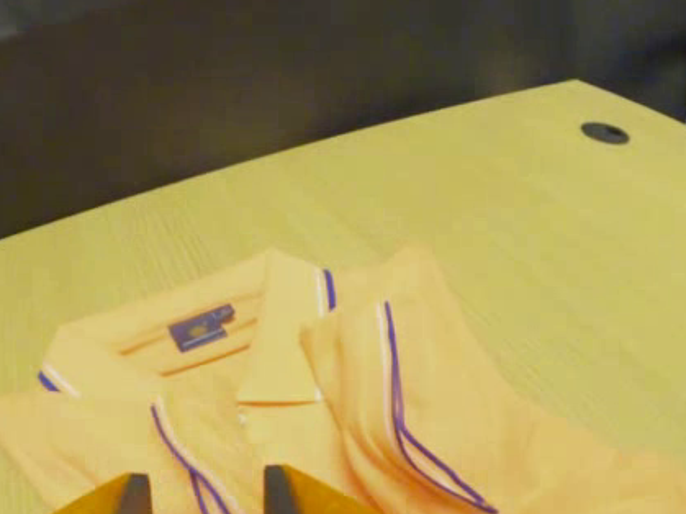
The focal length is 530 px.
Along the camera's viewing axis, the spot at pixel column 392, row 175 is forty-five centimetres out.
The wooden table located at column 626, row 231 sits thirty-seven centimetres from the camera.
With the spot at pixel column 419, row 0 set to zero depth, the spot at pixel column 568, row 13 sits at eleven centimetres.
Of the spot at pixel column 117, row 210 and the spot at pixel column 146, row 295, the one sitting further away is the spot at pixel column 117, row 210.
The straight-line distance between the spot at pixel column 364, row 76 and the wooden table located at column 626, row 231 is thirty-two centimetres.
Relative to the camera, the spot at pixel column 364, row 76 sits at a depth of fifty-four centimetres.
